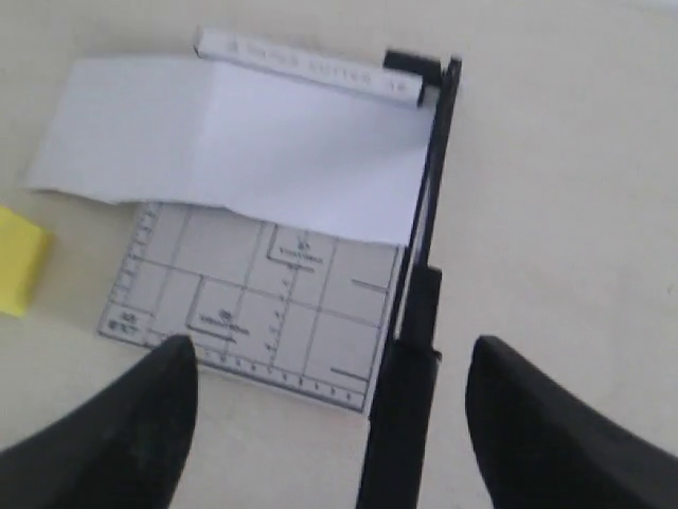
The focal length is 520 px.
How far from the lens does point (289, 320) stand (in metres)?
0.337

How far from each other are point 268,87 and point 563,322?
10.54 inches

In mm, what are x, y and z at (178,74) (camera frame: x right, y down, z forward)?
(-115, -112, 392)

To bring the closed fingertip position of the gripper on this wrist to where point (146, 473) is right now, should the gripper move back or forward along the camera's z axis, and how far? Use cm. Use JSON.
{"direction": "back", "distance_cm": 3.0}

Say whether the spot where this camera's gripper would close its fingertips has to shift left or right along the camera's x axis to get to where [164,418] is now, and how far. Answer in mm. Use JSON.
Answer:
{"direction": "left", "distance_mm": 31}

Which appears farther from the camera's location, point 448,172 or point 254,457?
point 448,172

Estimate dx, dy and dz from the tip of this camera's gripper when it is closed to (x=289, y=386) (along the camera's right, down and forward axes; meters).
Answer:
(-0.027, 0.066, 0.205)

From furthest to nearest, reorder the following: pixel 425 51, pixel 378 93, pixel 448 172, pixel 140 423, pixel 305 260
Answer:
pixel 425 51 > pixel 448 172 > pixel 378 93 > pixel 305 260 > pixel 140 423

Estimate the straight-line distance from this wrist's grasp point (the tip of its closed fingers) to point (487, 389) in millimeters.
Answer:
34

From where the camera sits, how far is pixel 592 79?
1.374 feet

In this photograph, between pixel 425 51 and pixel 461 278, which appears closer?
pixel 461 278

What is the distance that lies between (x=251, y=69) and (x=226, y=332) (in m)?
0.190

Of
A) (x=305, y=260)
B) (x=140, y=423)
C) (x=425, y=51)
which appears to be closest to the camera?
(x=140, y=423)

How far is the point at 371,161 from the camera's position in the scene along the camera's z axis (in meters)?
0.365

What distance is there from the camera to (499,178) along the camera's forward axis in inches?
15.71

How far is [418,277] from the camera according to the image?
0.244m

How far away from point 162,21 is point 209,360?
0.952ft

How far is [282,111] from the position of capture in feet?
1.243

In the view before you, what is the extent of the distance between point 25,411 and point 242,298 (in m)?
0.173

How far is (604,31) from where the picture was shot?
430 mm

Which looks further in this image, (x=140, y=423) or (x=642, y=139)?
(x=642, y=139)

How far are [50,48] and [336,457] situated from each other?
15.64 inches

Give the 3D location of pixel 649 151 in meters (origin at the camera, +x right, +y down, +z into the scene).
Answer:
(0.239, -0.056, 0.400)

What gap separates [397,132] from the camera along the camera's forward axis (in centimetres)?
37.1

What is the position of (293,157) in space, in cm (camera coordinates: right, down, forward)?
(-2.8, -4.7, 36.7)

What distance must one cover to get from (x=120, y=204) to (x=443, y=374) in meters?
0.270

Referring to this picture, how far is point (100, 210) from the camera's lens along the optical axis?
0.403 metres
